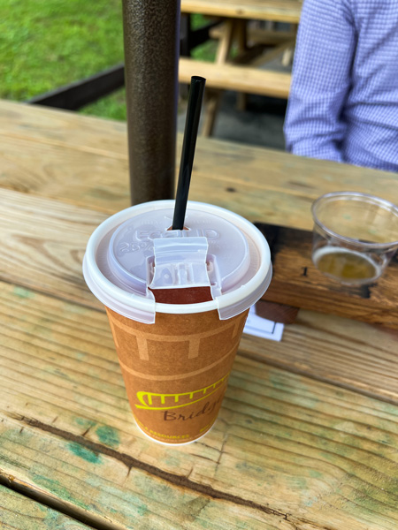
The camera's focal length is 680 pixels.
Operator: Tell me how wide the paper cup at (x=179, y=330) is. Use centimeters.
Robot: 7.3 centimeters
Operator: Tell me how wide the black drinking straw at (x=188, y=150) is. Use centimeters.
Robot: 0.6 centimeters
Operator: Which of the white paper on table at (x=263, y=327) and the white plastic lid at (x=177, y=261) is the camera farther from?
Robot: the white paper on table
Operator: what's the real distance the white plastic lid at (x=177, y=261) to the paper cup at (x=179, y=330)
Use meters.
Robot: 0.038 meters
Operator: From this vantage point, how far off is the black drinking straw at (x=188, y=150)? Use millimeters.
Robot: 365 millimeters
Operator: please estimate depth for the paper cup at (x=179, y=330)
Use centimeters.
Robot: 35.2 centimeters
